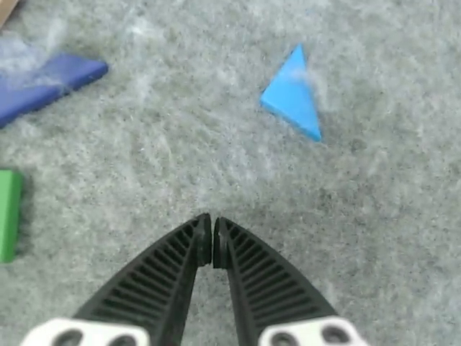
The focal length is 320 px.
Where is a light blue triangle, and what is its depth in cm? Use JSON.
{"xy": [294, 97], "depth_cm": 16.0}
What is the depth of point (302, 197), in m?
0.16
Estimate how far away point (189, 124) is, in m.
0.15
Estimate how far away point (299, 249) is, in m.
0.15
